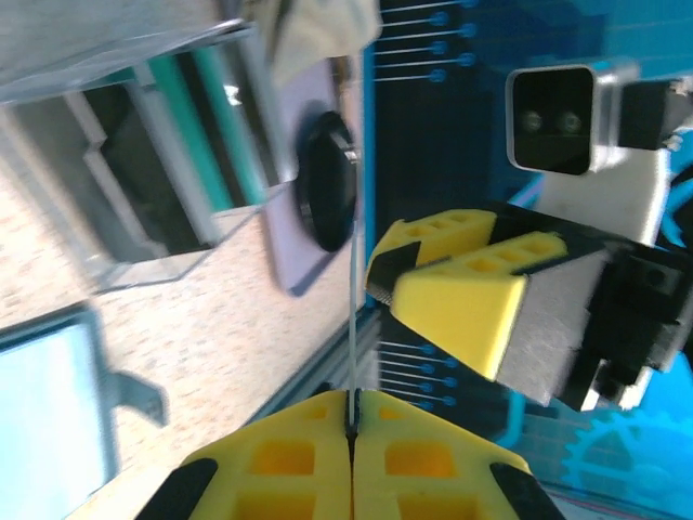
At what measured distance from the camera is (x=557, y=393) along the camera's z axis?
16.0cm

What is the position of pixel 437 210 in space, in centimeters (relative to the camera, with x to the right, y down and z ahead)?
(14.1, -7.5, 64.8)

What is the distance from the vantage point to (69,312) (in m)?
0.215

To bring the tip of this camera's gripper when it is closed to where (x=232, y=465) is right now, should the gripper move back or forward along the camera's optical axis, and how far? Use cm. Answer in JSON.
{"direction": "back", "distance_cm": 3.2}

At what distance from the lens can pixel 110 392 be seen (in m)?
0.233

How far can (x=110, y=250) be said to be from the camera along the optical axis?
0.227 meters

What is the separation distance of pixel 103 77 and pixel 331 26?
0.872 ft

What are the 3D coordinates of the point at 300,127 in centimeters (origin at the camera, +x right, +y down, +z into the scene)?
(-4.5, -13.0, 41.6)

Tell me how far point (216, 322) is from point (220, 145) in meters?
0.152

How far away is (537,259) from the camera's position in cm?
13.7

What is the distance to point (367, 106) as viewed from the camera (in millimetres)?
649

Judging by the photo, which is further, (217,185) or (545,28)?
(545,28)

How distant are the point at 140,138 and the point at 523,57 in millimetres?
539

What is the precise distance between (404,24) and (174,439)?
1.941 feet

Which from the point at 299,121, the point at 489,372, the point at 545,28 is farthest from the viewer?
the point at 545,28

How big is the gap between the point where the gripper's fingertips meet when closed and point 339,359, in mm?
486

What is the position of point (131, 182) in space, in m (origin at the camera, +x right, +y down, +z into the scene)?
(-0.099, -0.035, 0.193)

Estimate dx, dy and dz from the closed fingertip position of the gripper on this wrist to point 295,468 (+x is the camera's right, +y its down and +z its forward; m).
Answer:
(-0.010, 0.001, -0.023)

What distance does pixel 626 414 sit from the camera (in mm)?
617

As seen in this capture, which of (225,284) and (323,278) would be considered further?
(323,278)

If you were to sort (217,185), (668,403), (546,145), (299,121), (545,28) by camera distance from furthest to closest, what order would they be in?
(668,403), (545,28), (299,121), (217,185), (546,145)

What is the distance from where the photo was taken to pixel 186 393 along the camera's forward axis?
0.986 ft

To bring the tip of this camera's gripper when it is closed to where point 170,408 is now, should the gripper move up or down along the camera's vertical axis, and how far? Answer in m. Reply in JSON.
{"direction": "down", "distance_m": 0.068}

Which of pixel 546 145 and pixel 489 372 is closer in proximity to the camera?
pixel 489 372

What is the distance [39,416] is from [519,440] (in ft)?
2.260

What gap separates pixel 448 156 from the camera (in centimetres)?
62.4

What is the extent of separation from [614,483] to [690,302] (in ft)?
2.234
